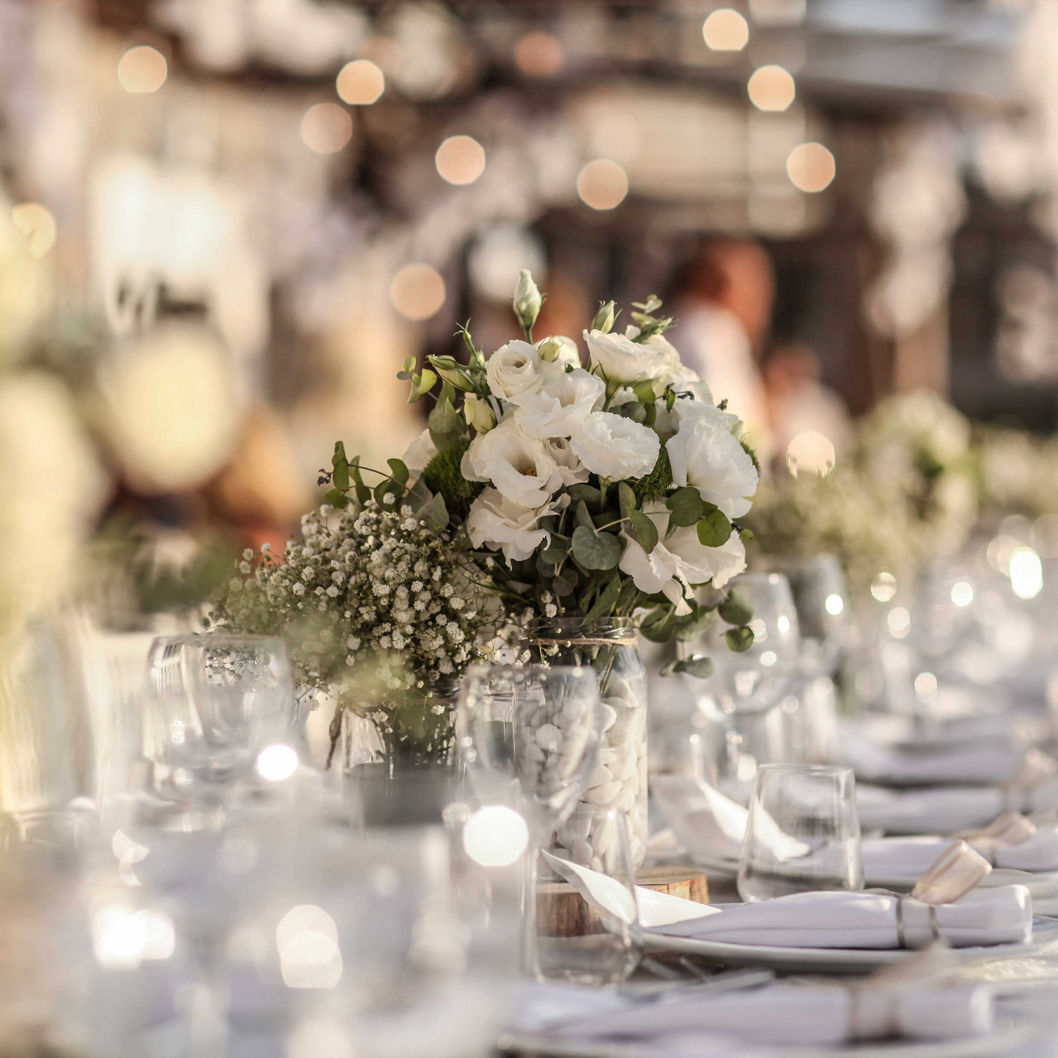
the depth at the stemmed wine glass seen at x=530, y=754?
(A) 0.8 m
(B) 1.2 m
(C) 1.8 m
B
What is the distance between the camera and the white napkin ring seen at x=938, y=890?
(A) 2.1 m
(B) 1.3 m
B
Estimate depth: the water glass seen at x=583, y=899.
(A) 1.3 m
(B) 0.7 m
A
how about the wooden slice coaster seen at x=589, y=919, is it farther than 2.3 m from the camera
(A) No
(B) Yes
A
